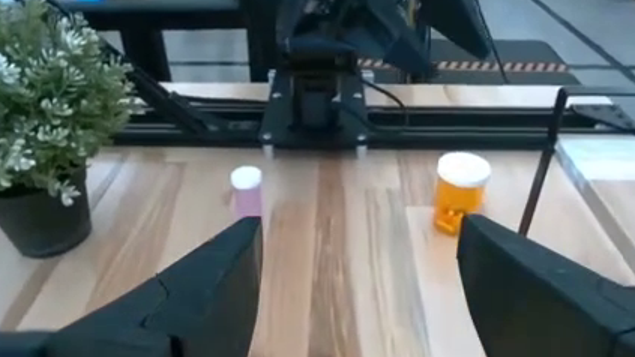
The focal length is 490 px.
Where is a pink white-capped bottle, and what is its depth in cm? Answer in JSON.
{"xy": [245, 176], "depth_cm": 42.6}
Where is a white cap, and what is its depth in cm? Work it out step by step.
Position in the image: (463, 167)
Edge pixels: (437, 169), (490, 169)
Span in pixels = 490 - 437 = 53 px
True span ~ 4.6 cm
Distance = focal length * true span / span in pixels = 490 * 4.6 / 53 = 42.5 cm
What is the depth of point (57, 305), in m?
0.384
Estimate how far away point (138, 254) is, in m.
0.432
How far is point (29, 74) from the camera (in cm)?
33.0
